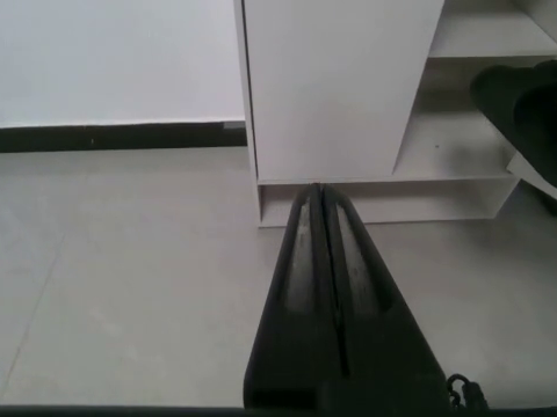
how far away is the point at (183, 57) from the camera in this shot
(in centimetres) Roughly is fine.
The camera is 65 centimetres from the point at (183, 57).
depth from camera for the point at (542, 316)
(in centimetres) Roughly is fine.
Close to 58 centimetres.
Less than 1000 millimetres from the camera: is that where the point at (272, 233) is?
Yes.
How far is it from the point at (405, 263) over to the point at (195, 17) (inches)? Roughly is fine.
Around 21 inches.
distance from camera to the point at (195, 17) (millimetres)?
Its depth is about 606 millimetres.
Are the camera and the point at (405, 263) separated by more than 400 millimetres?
Yes.
